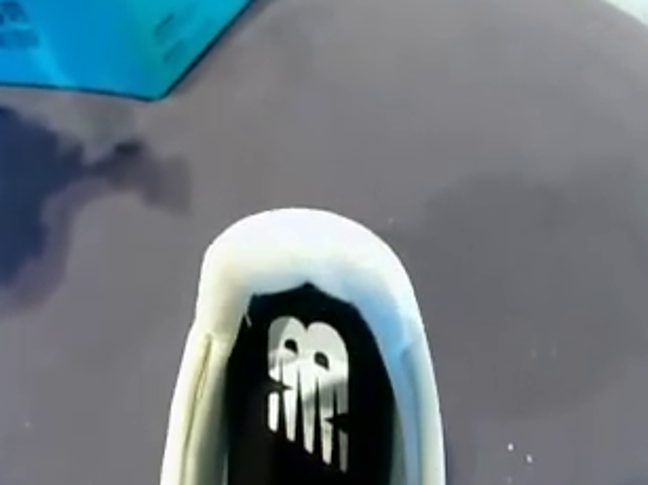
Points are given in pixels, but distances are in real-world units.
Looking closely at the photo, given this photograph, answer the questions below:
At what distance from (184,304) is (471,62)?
0.781 feet

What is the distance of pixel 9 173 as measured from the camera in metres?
0.243

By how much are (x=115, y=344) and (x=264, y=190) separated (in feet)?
0.352

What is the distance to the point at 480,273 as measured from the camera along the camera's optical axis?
0.685ft

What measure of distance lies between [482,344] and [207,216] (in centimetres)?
14.8

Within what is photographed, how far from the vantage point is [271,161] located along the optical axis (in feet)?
0.773

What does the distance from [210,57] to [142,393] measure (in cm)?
21.5

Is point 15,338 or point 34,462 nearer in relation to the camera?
point 34,462

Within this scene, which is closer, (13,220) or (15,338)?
(15,338)

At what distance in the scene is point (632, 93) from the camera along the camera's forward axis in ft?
0.916

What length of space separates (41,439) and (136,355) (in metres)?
0.069

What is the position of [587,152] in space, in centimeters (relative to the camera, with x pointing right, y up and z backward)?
(16.6, 6.7, -24.7)

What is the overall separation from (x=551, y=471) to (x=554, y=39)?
0.313 metres

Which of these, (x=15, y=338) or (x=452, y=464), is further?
(x=15, y=338)

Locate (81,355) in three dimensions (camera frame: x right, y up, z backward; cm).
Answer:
(-12.0, -5.0, -19.1)

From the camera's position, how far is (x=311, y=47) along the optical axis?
0.910 feet

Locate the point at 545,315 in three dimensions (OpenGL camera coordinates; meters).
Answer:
(0.110, -0.030, -0.200)

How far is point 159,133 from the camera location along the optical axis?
0.811ft

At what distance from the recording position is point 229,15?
0.939 ft

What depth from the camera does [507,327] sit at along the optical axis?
197 millimetres

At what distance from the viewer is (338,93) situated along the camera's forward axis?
0.258 meters

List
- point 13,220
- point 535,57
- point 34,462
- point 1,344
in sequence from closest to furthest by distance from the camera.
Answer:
1. point 34,462
2. point 1,344
3. point 13,220
4. point 535,57

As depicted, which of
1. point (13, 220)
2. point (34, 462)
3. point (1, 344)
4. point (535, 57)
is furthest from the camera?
point (535, 57)
